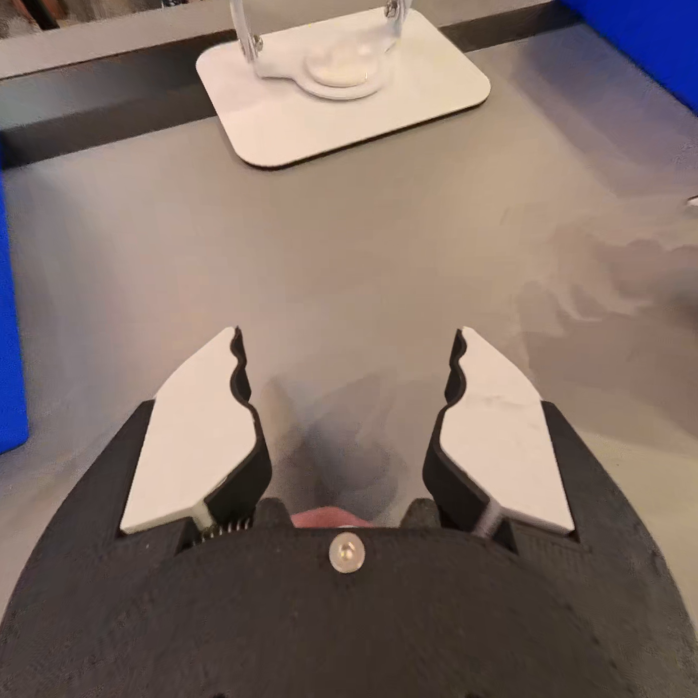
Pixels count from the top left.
> How far does the bare grey table at (340, 245) lie from the point of view of this shot? Use cm. No need to be exact. Tell me briefly.
Roughly 20cm.
> How far does the dark strip at (94, 105) lie from the point of view of this shot? Use cm. No need to be exact. Tell me briefly.
Roughly 24cm.
> How far does the point at (243, 451) lie from the point of view of this shot? Use cm. No need to be exact. Tell me briefly.
Roughly 7cm.
> How far does the point at (631, 321) lie from the point of view of this shot? Use cm. No need to be exact. Tell me briefly.
Roughly 18cm.
> How far does the point at (171, 266) lie from the point of view of this shot? Use cm. No need to be exact. Tell me briefly.
Roughly 19cm.
> How far does the point at (266, 50) lie from the point of view of this shot? Use cm. No need to be exact. Tell me briefly.
Roughly 26cm.
> i need the depth for the point at (128, 232)
Use cm. No need to be exact. Answer in a sentence.
I'd estimate 20cm.
> distance camera the point at (357, 197)
Use cm. No need to be exact. Answer in a sentence.
It's roughly 21cm from the lens.
